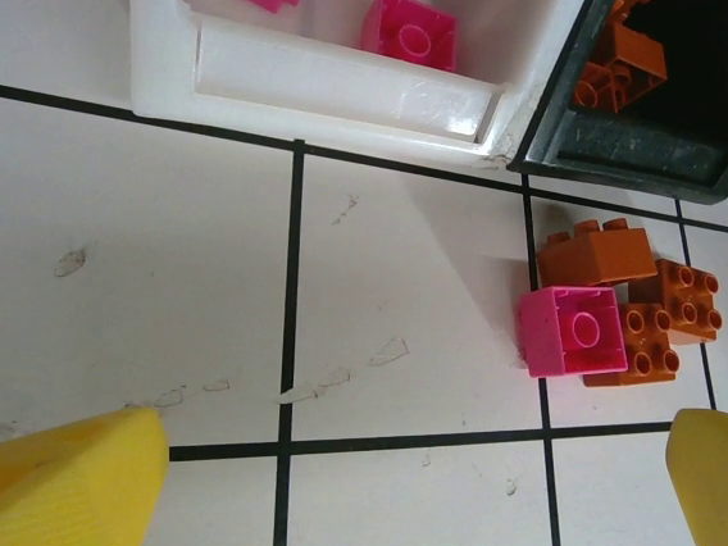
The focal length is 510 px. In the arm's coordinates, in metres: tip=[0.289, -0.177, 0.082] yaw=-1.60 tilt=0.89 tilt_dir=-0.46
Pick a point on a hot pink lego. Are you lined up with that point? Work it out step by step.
Hot pink lego: pixel (570, 335)
Going straight down, the gripper lands at: (304, 427)
Gap right in the picture: about 0.089 m
Gap up in the picture: about 0.032 m
Picture right, in the arm's axes = (cos(yaw), sin(yaw)) = (cos(-1.60), sin(-1.60)) = (-0.029, -1.000)
Picture up, in the arm's axes = (-sin(yaw), cos(yaw)) = (1.000, -0.029)
Move = gap right * picture right + gap up * picture up = 0.089 * (-0.029, -1.000) + 0.032 * (1.000, -0.029) = (0.029, -0.090) m
Goal = tip + move = (0.289, -0.177) + (0.029, -0.090) = (0.318, -0.267) m
Length of the move = sqrt(0.029^2 + (-0.090)^2) = 0.095 m
Lined up (within 0.02 m)? 0.095 >= 0.02, so no
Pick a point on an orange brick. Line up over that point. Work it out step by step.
Orange brick: pixel (613, 255)
Going straight down, the gripper lands at: (304, 427)
Gap right in the picture: about 0.103 m
Gap up in the picture: about 0.061 m
Picture right, in the arm's axes = (cos(yaw), sin(yaw)) = (cos(-1.60), sin(-1.60)) = (-0.029, -1.000)
Picture up, in the arm's axes = (-sin(yaw), cos(yaw)) = (1.000, -0.029)
Move = gap right * picture right + gap up * picture up = 0.103 * (-0.029, -1.000) + 0.061 * (1.000, -0.029) = (0.058, -0.105) m
Goal = tip + move = (0.289, -0.177) + (0.058, -0.105) = (0.347, -0.282) m
Length of the move = sqrt(0.058^2 + (-0.105)^2) = 0.120 m
Lined up already (within 0.02 m)? 0.120 >= 0.02, so no
